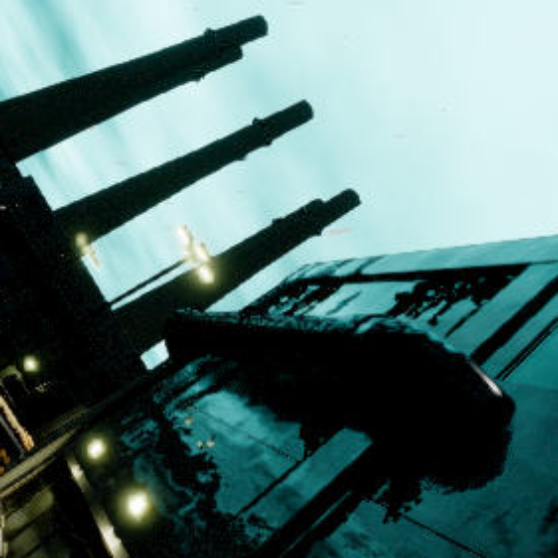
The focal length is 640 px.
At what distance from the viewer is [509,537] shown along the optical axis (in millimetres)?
5828

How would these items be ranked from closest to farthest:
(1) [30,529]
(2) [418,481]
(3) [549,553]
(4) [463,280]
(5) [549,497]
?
(3) [549,553]
(5) [549,497]
(2) [418,481]
(4) [463,280]
(1) [30,529]

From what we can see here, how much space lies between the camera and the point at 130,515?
11.2 m

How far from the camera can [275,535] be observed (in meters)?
7.76

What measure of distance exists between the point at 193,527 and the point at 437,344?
4.29 meters

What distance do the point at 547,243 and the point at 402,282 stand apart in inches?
162

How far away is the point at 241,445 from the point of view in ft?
36.7

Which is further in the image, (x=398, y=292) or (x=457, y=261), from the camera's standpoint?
(x=398, y=292)

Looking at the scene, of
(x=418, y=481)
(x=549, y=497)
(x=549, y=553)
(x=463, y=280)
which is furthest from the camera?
(x=463, y=280)

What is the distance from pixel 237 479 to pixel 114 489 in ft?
11.5

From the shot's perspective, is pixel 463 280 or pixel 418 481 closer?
pixel 418 481

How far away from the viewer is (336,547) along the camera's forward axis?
7233mm

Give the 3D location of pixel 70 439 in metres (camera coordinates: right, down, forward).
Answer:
(-4.95, 3.83, 17.55)

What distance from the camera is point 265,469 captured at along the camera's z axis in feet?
32.4

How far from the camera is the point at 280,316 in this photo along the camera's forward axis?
40.2 feet

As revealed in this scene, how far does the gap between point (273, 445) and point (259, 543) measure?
2725 mm

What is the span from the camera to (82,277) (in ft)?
186

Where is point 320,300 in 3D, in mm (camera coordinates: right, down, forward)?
(1215, 494, 16723)

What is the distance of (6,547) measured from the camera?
13401 millimetres

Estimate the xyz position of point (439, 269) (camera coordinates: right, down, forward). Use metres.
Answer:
(3.44, -0.23, 13.03)

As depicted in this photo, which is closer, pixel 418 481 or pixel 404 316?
pixel 418 481

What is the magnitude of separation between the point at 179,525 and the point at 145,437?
4.75 m

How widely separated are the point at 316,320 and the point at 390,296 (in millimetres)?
3890
